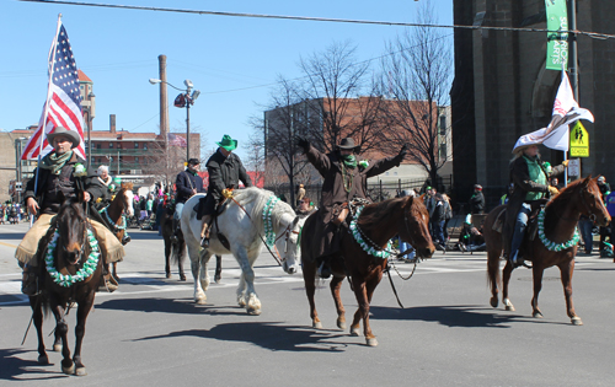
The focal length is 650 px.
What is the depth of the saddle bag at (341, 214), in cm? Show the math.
Endpoints: (348, 203), (335, 224)
Physical size ≈ 30.2 cm
Size in pixels = √((348 − 335)² + (224 − 203)²) = 25 px
Depth = focal length × physical size ÷ size in pixels = 650 × 30.2 ÷ 25 = 785.2 cm
